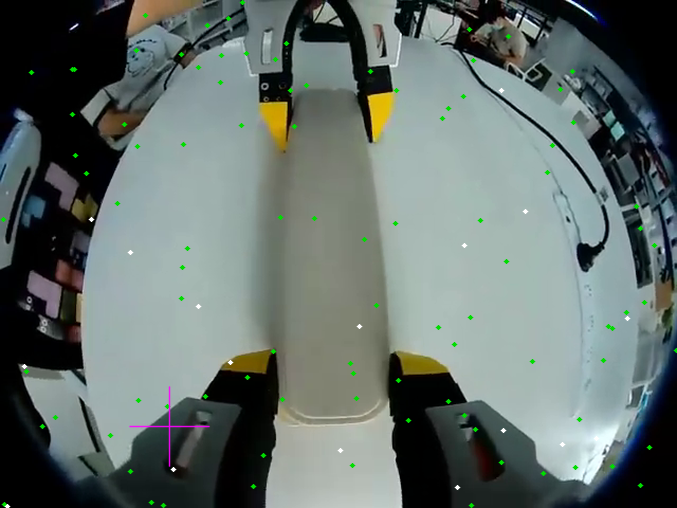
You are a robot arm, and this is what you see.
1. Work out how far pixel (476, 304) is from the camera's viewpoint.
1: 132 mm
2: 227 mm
1: 132 mm
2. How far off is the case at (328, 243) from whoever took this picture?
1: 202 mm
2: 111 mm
2: 111 mm
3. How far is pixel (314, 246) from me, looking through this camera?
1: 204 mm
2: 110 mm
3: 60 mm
2: 110 mm
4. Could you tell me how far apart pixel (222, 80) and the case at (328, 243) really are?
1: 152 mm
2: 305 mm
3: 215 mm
2: 305 mm
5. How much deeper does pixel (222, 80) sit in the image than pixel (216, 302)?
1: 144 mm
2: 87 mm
2: 87 mm
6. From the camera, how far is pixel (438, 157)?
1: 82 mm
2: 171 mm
2: 171 mm
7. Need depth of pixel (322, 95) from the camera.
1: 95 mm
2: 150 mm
2: 150 mm
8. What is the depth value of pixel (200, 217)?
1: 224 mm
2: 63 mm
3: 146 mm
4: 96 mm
3: 146 mm
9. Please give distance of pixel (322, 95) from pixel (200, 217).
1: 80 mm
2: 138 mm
2: 138 mm
